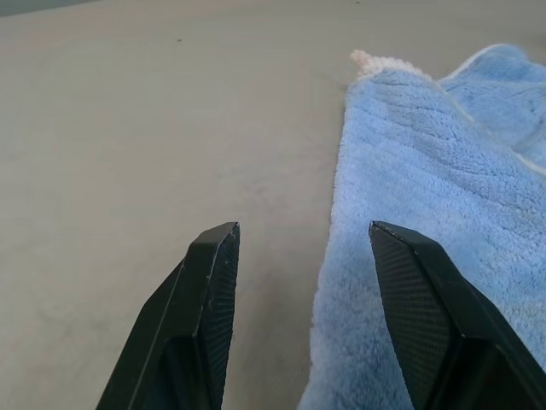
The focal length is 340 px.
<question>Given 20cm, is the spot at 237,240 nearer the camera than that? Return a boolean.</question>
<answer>True</answer>
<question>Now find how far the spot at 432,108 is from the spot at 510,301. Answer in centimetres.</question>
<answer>A string stretched from the spot at 510,301 to the spot at 432,108 would measure 9.8cm.</answer>
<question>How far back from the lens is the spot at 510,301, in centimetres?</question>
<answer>From the viewpoint of this photo, the spot at 510,301 is 11.6cm away.</answer>
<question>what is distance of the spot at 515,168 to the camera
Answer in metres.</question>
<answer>The spot at 515,168 has a depth from the camera of 0.147m.</answer>
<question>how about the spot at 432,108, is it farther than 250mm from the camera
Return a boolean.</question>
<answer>False</answer>
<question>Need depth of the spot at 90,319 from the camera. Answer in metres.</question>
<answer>In this image, the depth of the spot at 90,319 is roughly 0.135m.</answer>
